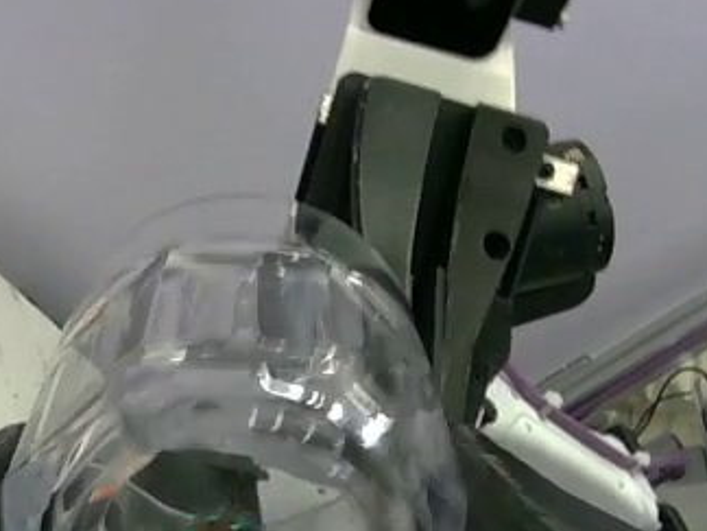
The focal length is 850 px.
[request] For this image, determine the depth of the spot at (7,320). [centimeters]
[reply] 62.3
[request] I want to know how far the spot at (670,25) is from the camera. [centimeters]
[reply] 64.6
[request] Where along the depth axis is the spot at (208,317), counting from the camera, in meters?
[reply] 0.129
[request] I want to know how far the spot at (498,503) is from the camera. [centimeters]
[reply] 11.5
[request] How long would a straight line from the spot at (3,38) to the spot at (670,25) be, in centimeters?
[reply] 48.5
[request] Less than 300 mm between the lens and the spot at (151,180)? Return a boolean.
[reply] false
